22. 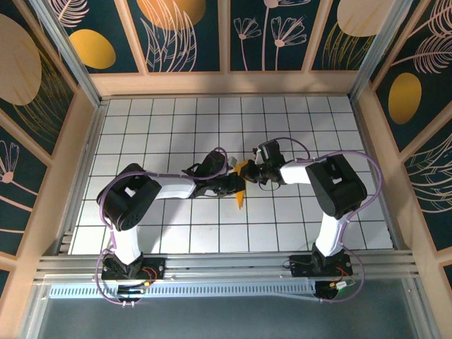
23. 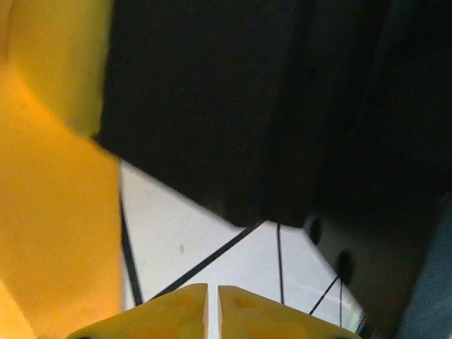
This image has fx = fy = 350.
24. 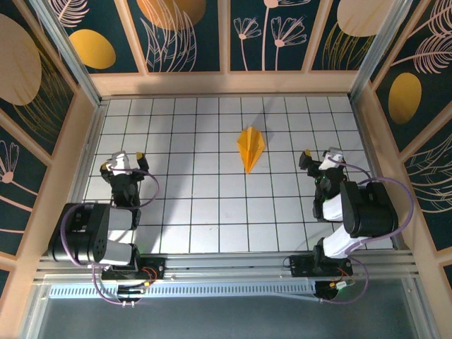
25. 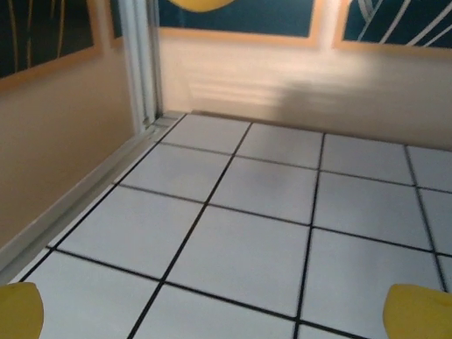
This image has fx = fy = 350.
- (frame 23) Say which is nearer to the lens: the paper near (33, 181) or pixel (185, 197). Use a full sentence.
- In the comparison between the paper near (33, 181) and pixel (185, 197), the closer to the camera is pixel (185, 197).
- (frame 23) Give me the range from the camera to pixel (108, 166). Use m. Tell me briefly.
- The camera sees pixel (108, 166) at a depth of 0.107 m.
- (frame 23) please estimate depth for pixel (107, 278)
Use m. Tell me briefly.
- Along the camera's viewing axis, pixel (107, 278) is 0.111 m out.
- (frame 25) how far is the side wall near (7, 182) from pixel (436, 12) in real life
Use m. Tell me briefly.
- Straight-line distance, pixel (436, 12) to the side wall near (7, 182): 0.499 m.
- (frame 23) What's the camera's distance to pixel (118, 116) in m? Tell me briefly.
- In camera coordinates, pixel (118, 116) has a depth of 0.062 m.
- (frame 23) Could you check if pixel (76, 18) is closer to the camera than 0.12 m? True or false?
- True.
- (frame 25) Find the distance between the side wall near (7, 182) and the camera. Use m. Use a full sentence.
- The side wall near (7, 182) has a depth from the camera of 0.318 m.
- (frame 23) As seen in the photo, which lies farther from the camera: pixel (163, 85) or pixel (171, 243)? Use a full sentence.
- Seen from the camera, of pixel (163, 85) and pixel (171, 243) the further one is pixel (171, 243).
